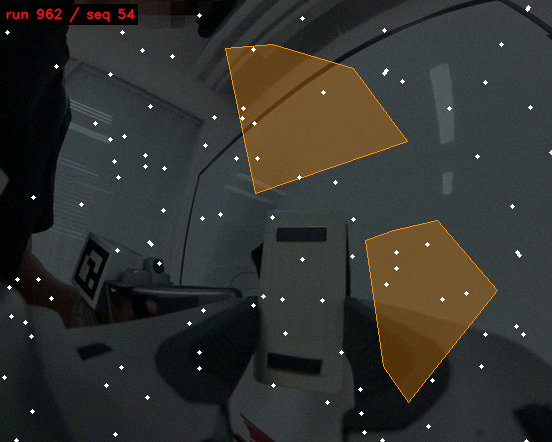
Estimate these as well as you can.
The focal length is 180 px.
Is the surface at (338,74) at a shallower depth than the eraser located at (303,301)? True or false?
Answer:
false
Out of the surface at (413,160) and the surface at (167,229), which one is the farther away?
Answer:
The surface at (167,229) is more distant.
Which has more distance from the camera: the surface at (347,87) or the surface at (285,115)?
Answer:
Farther: the surface at (285,115)
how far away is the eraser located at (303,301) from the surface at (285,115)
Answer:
About 457 millimeters.
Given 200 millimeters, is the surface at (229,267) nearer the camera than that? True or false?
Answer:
false
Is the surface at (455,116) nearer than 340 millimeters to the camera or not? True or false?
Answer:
true
